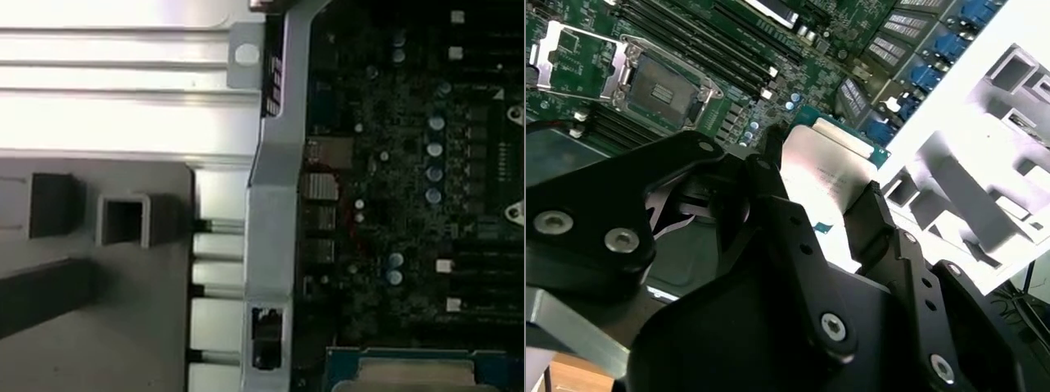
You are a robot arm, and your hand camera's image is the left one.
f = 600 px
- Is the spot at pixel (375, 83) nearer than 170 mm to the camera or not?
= No.
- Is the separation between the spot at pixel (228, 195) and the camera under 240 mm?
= No.
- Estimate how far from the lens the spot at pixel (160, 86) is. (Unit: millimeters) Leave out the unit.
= 379
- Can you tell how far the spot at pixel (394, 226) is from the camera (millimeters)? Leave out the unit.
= 331
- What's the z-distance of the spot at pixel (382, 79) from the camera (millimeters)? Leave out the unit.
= 331
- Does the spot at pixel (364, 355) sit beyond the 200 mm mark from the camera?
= No.
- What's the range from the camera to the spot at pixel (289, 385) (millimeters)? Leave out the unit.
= 197
